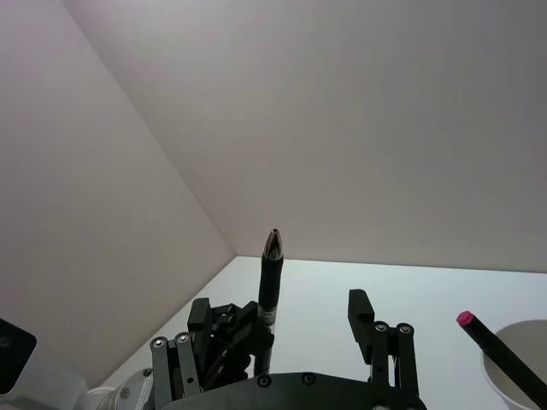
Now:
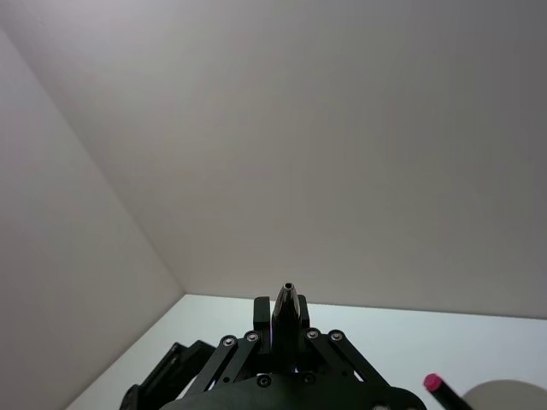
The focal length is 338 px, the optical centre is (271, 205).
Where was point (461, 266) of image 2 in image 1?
[489, 236]
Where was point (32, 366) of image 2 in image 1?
[100, 313]
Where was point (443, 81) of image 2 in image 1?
[474, 57]
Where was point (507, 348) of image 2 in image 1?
[529, 313]
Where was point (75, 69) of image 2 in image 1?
[134, 52]
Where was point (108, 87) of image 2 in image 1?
[163, 68]
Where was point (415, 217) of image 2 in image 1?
[446, 188]
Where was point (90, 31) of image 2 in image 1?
[148, 17]
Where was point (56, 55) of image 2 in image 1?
[118, 39]
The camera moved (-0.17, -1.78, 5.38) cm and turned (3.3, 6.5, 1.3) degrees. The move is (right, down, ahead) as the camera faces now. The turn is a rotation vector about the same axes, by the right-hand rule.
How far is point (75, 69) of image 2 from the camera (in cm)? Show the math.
In image 1: (134, 52)
Lens distortion: small
Corrected for the turn = (134, 52) rotated by (-3.3, -6.5, -1.3) degrees = (88, 71)
Disparity in x = 88 - 75 = 13 px
Pixels from centre = 88 - 271 = -183 px
Depth = (focal length * move right - pixels from centre * move ahead) / disparity = (338 * (-0.17) - (-183) * 5.38) / 13 = (-57.46 - (-984.54)) / 13 = 927.08 / 13 = 71.3 cm
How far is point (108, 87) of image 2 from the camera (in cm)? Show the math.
In image 1: (163, 68)
Lens distortion: small
Corrected for the turn = (163, 68) rotated by (-3.3, -6.5, -1.3) degrees = (119, 88)
Disparity in x = 119 - 108 = 11 px
Pixels from centre = 119 - 271 = -152 px
Depth = (focal length * move right - pixels from centre * move ahead) / disparity = (338 * (-0.17) - (-152) * 5.38) / 11 = (-57.46 - (-817.76)) / 11 = 760.3 / 11 = 69.1 cm
